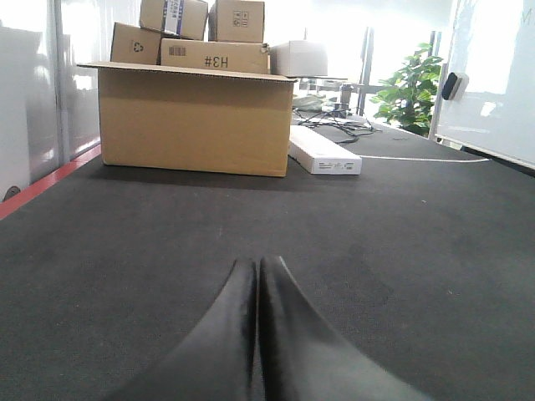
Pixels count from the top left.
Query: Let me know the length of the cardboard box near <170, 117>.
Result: 43.5 cm.
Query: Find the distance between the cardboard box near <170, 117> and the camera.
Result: 95.3 cm.
